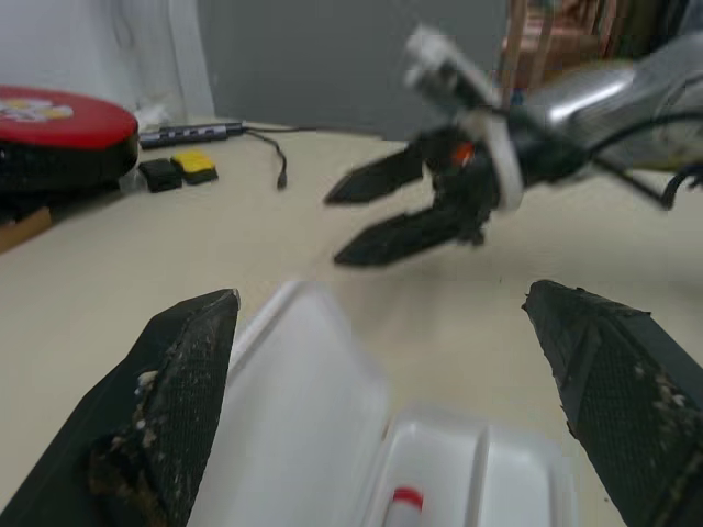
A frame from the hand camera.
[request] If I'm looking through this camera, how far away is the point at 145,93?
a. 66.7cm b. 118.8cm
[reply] a
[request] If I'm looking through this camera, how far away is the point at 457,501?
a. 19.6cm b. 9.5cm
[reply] a
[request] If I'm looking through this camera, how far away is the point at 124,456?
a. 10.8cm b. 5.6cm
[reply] b
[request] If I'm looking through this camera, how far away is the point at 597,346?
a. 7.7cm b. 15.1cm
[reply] a
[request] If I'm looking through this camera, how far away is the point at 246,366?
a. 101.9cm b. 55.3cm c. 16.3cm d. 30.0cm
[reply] c
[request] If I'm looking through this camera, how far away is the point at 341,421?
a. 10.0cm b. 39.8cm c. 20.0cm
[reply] c
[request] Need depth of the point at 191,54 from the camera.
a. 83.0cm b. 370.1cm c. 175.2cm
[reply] a
